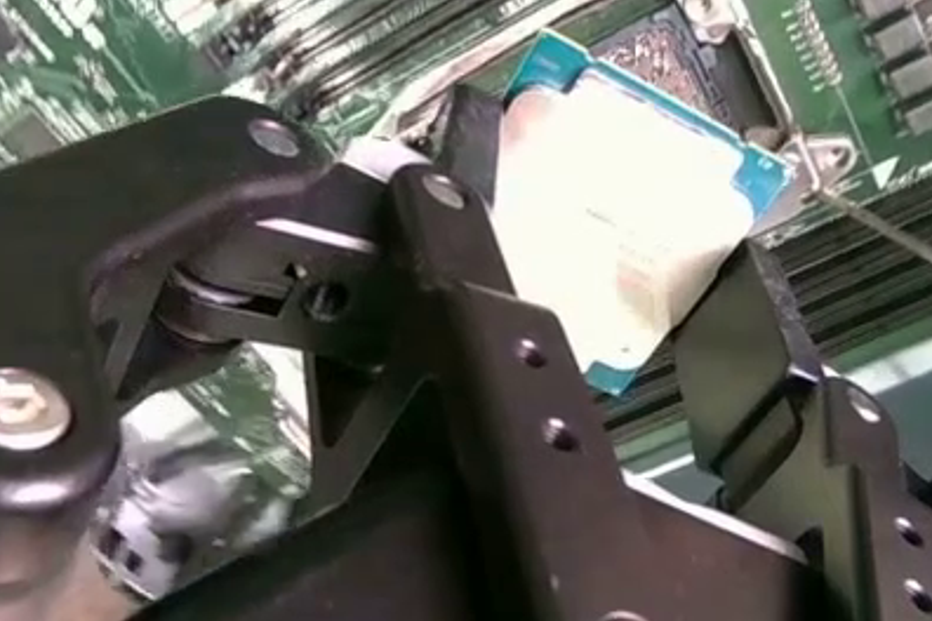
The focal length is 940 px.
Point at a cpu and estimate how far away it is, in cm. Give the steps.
Pixel: (620, 210)
Edges: (507, 111), (707, 286)
Apparent span = √((707 − 507)² + (286 − 111)²) = 266 px
True span ≈ 4.5 cm
Distance = focal length × true span ÷ apparent span = 940 × 4.5 ÷ 266 = 15.9 cm
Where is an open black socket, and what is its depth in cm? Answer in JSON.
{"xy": [721, 31], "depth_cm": 20.8}
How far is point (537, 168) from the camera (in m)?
0.15
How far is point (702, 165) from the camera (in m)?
0.15
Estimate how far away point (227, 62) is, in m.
0.20
